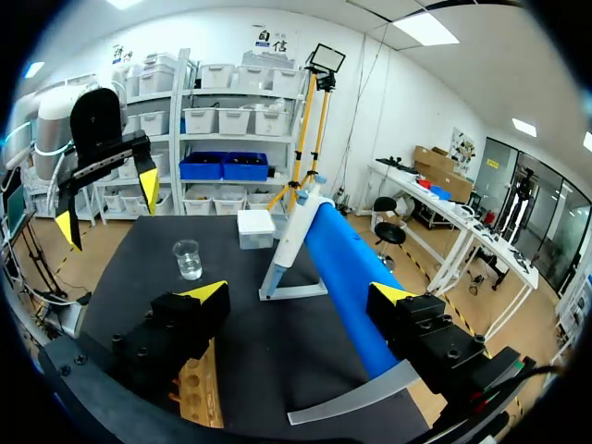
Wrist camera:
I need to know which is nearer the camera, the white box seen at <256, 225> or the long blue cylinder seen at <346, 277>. long blue cylinder
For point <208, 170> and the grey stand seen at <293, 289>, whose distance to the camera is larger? point <208, 170>
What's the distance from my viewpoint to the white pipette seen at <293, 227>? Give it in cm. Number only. 26.7
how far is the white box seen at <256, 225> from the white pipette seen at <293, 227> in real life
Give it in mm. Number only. 319
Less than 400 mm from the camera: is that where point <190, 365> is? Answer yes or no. yes
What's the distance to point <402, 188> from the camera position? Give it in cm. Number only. 181.1
